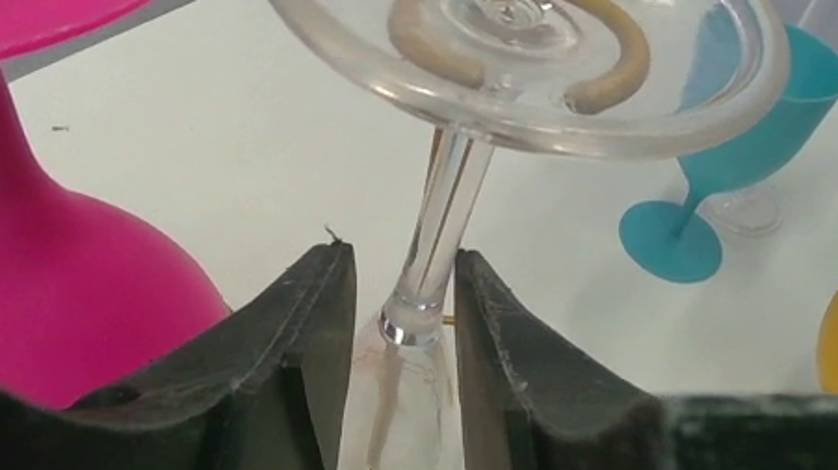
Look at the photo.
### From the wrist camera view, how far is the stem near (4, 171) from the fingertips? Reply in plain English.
The stem near (4, 171) is located 7.3 cm from the end effector's fingertips.

